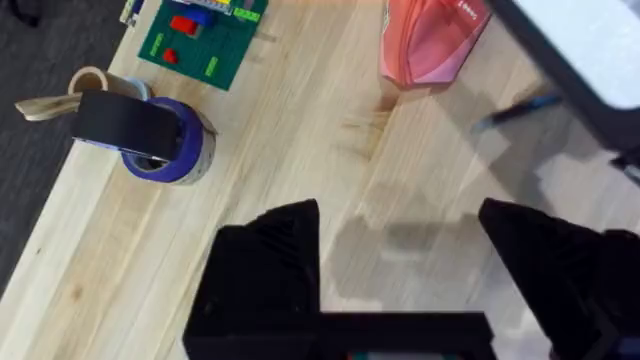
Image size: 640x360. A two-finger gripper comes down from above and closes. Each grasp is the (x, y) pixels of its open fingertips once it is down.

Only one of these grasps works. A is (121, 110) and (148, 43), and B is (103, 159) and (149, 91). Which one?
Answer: B

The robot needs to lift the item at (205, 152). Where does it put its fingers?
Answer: [[109, 158], [136, 90]]

